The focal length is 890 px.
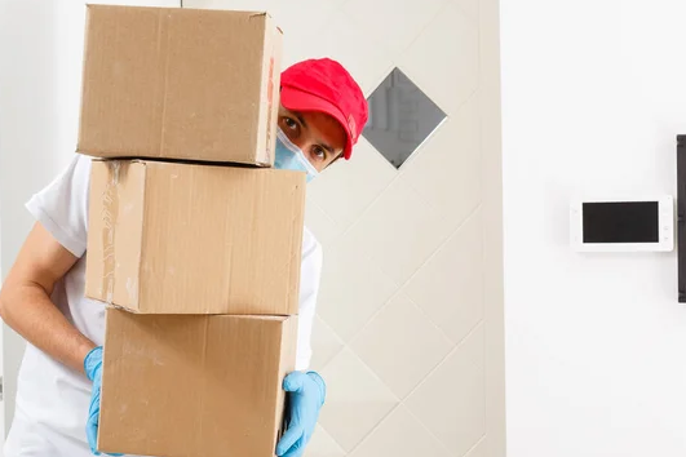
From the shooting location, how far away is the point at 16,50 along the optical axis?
223 cm

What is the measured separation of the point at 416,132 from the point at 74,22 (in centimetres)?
92

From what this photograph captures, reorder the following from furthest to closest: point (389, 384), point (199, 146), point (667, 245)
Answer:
point (389, 384)
point (667, 245)
point (199, 146)

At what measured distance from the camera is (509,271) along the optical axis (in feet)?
7.05

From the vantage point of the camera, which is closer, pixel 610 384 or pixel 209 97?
pixel 209 97

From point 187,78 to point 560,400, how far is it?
1.37m

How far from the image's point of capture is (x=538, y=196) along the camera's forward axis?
2.14m

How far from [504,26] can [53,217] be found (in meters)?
1.24

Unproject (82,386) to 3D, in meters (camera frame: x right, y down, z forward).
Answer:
(-0.42, 0.25, 1.42)

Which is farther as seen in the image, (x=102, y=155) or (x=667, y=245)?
(x=667, y=245)

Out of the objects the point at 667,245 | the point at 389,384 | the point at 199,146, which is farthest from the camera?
the point at 389,384

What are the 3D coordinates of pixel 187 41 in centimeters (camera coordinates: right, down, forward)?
(-19, -23, 110)

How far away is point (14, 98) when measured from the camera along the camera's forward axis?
2242mm

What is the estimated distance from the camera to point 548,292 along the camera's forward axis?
83.5 inches

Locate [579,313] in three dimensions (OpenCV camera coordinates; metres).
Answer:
(0.56, 0.20, 2.10)

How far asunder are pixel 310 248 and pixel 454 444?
3.29ft

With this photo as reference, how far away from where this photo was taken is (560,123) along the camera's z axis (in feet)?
6.93

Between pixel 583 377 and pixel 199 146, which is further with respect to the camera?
pixel 583 377

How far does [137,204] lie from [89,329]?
412mm

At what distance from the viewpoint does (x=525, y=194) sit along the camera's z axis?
2146 millimetres

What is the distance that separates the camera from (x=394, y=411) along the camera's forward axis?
2.37 m

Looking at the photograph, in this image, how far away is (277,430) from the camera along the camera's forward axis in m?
1.19

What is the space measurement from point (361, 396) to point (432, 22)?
3.32ft
